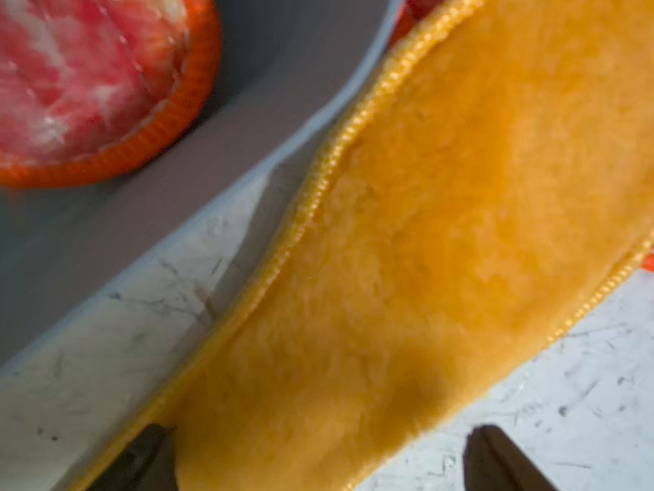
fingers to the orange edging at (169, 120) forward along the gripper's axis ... 14 mm
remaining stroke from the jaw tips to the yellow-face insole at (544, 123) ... 22 mm
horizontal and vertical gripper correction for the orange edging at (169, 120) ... 29 mm to the left, 67 mm up
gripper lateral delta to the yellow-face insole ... 45 mm to the right
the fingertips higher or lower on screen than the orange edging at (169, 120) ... lower
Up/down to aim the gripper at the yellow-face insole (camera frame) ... up
